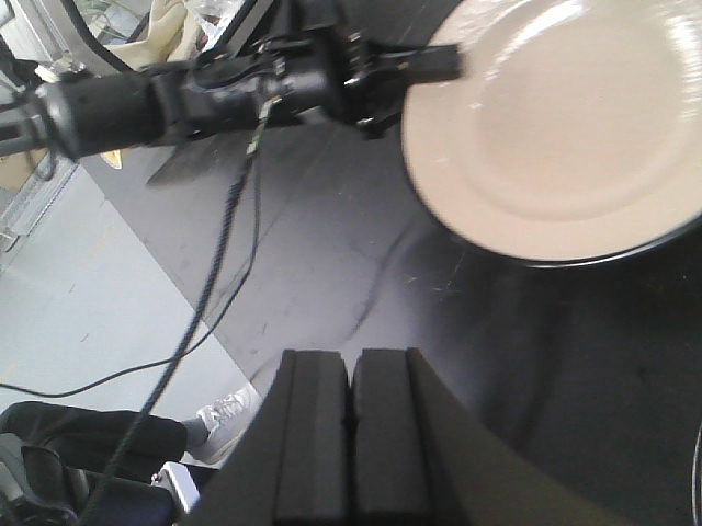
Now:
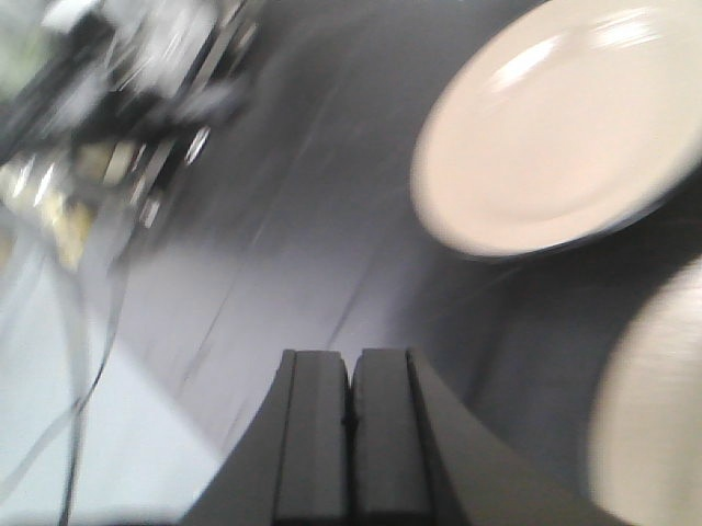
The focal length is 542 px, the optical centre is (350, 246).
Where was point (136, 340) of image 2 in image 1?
[171, 254]
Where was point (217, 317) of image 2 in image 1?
[258, 245]
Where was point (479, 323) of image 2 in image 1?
[550, 300]
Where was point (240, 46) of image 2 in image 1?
out of view
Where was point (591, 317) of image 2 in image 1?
[685, 314]
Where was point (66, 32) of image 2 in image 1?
out of view
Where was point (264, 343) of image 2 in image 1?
[306, 280]
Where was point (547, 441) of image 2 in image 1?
[612, 435]
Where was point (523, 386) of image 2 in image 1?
[593, 374]
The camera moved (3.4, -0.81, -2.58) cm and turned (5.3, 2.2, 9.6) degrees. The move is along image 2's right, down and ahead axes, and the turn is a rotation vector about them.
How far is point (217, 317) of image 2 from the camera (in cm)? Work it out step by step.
Match in image 1: (258, 245)
Lens distortion: small
With the camera's turn undone = (258, 245) rotated by (-5.3, -2.2, -9.6) degrees = (241, 313)
Disparity in x = 241 - 217 = 24 px
Pixels from centre = 241 - 350 = -109 px
Depth = (focal length × move right - pixels from centre × move ahead) / disparity = (542 × 3.4 - (-109) × (-2.58)) / 24 = (1842.8 - 281.22) / 24 = 1561.58 / 24 = 65.1 cm
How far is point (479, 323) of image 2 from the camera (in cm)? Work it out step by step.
Match in image 1: (550, 300)
Lens distortion: small
With the camera's turn undone = (550, 300) rotated by (-5.3, -2.2, -9.6) degrees = (539, 317)
Disparity in x = 539 - 479 = 60 px
Pixels from centre = 539 - 350 = 189 px
Depth = (focal length × move right - pixels from centre × move ahead) / disparity = (542 × 3.4 - 189 × (-2.58)) / 60 = (1842.8 - (-487.62)) / 60 = 2330.42 / 60 = 38.8 cm
